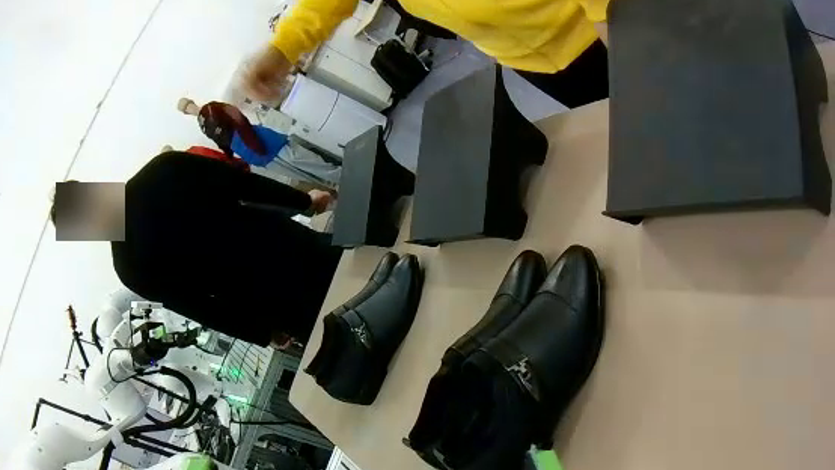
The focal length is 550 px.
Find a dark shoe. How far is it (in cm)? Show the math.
Position in the image: (368, 335)
Endpoints: (336, 399), (406, 256)
Size in the image = √((406 - 336)² + (399 - 256)²) = 159 px
True size ≈ 26.2 cm
Depth = focal length × true size / size in the image = 550 × 26.2 / 159 = 90.6 cm
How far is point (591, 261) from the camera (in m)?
0.52
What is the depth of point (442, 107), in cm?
80.1
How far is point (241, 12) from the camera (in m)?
5.08
